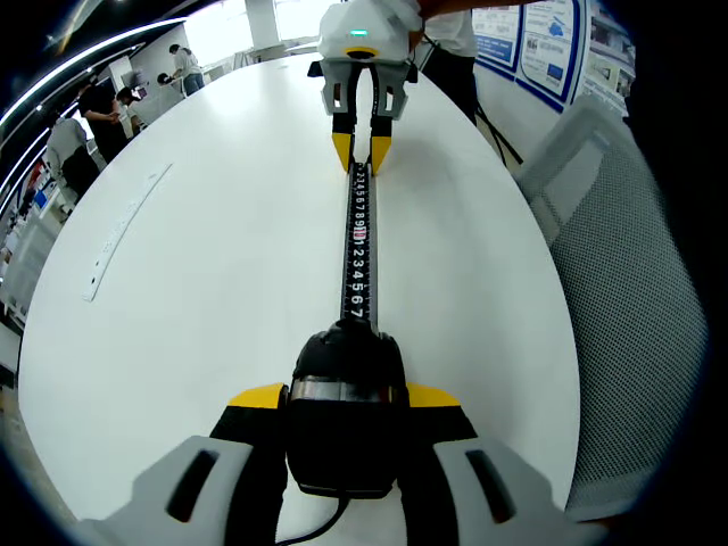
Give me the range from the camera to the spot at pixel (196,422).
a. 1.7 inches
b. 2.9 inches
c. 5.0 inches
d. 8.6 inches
c.
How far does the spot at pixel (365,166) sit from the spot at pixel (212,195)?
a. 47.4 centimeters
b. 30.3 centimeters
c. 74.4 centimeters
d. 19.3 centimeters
d.
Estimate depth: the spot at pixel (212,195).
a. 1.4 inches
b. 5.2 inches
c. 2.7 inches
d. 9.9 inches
d.
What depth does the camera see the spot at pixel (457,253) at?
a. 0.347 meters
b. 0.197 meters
b.
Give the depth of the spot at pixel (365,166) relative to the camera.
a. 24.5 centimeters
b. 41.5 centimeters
a.
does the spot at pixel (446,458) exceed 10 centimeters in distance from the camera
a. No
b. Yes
a.
